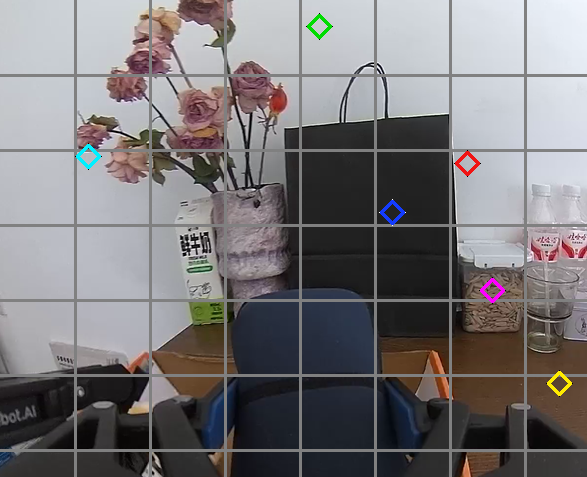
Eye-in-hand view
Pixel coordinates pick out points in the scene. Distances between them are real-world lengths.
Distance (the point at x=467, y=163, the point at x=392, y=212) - 0.18 metres
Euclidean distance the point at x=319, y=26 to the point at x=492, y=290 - 0.54 metres
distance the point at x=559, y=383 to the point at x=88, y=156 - 1.06 metres
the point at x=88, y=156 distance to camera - 0.83 metres
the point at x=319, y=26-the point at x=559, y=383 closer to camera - the point at x=559, y=383
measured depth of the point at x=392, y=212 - 0.51 metres
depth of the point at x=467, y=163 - 0.56 metres
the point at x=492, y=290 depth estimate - 0.48 metres
